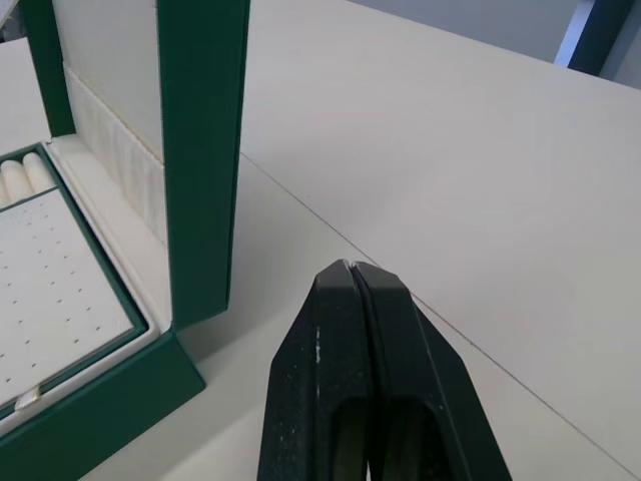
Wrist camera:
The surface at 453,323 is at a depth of 23 cm.
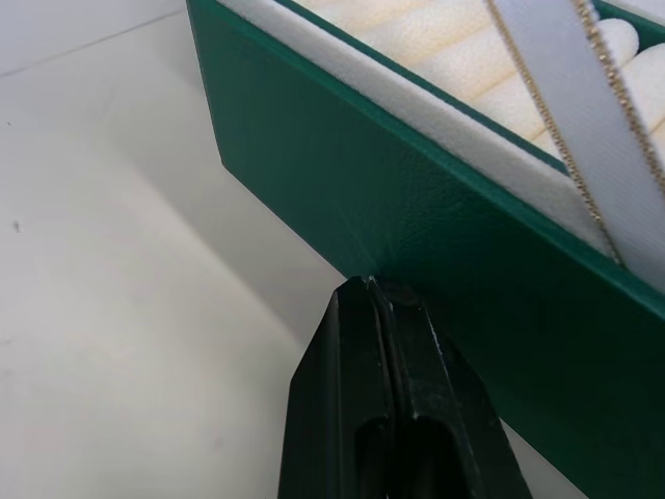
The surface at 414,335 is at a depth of 7 cm.
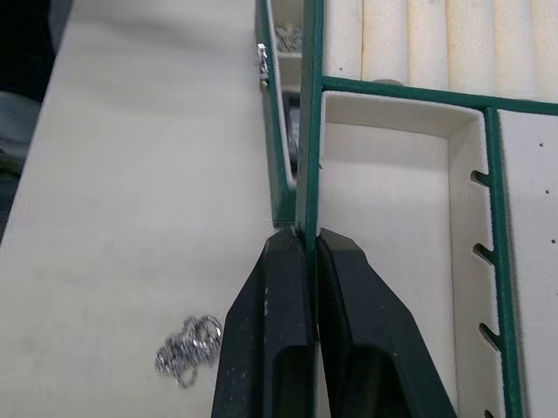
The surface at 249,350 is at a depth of 6 cm.
